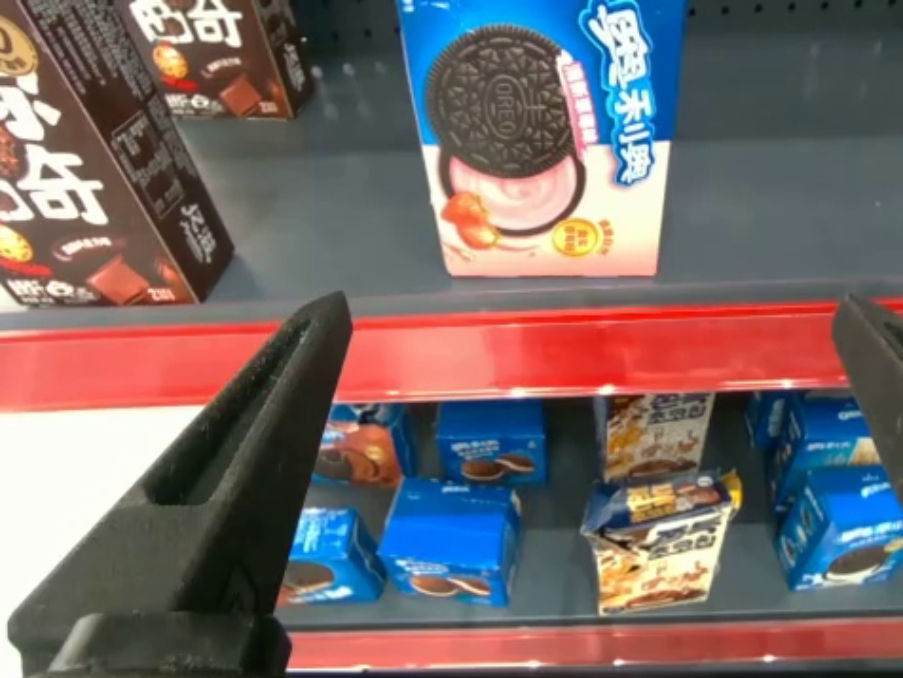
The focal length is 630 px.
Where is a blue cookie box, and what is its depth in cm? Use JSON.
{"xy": [543, 131], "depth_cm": 22.8}
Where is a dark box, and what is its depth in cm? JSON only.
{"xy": [67, 162], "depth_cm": 22.2}
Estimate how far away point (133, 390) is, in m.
0.282
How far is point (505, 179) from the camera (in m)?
0.241
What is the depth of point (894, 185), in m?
0.304
